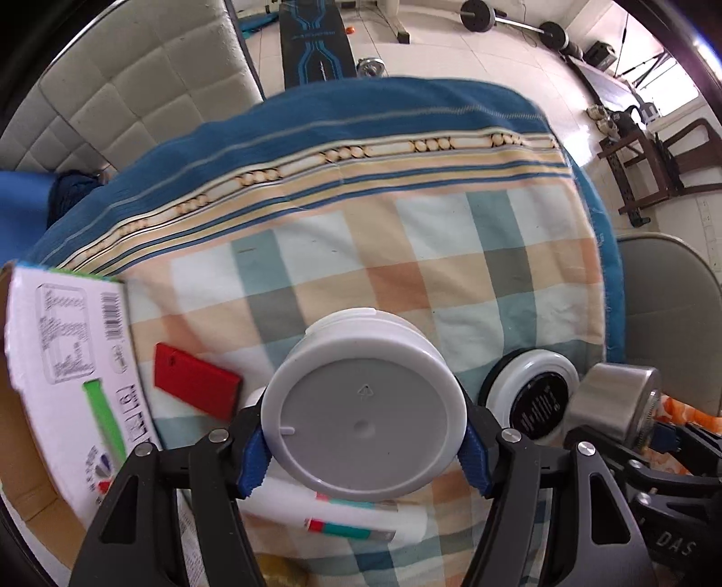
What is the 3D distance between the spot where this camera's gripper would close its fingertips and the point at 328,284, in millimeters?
63

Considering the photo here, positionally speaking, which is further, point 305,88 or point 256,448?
point 305,88

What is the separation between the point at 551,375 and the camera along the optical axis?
148mm

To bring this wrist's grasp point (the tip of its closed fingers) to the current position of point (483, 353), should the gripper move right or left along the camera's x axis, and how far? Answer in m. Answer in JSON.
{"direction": "right", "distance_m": 0.078}

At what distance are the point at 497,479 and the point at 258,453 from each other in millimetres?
78

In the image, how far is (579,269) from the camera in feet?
0.492

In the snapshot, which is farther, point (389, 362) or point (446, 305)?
point (446, 305)

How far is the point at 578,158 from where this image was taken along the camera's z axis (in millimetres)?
995

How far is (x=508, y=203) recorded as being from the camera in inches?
5.91

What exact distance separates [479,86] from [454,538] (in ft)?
1.261

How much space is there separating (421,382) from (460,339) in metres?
0.092

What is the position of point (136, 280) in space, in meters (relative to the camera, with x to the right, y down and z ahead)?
(-0.173, -0.021, 0.158)

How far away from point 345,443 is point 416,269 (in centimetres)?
10.8

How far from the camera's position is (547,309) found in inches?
6.13

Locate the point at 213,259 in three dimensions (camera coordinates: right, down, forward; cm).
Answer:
(-9.9, -3.1, 16.2)

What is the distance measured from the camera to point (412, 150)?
0.497 feet

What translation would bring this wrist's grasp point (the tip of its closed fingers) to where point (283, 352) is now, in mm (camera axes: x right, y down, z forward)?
(-50, -7, 37)

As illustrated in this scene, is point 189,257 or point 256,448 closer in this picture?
point 256,448

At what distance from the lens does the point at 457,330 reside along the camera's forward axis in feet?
0.545

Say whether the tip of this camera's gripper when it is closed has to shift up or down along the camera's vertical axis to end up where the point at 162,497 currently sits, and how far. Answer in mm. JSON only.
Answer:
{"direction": "down", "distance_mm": 25}

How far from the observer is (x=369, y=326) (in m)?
0.091

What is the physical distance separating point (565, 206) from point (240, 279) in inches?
9.05

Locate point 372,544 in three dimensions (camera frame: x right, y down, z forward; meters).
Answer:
(0.007, 0.200, 0.170)

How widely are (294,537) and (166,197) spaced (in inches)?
11.30

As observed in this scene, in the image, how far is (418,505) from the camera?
0.563 feet
